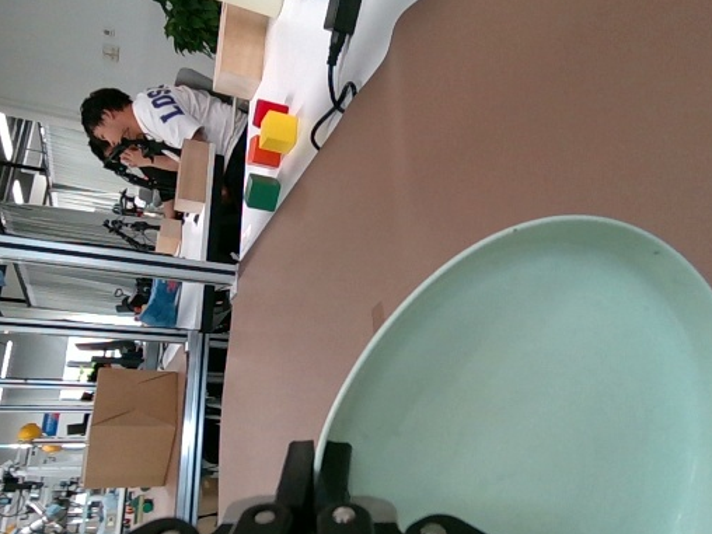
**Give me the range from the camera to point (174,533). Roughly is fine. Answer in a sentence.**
The range from the camera to point (174,533) is 0.11 m.

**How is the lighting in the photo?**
Bright and indoor

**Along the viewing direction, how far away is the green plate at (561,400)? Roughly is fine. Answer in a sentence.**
The depth of the green plate at (561,400) is 0.18 m.

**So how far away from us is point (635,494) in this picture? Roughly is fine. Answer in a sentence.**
By my estimate, point (635,494) is 0.18 m from the camera.

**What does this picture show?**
A sideways view of a workspace with a pale green plate on a brown surface beside a black gripper, with coloured blocks, cardboard boxes and a person in a white T-shirt in the background.

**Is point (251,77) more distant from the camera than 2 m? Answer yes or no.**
no

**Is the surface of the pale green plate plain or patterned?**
Plain

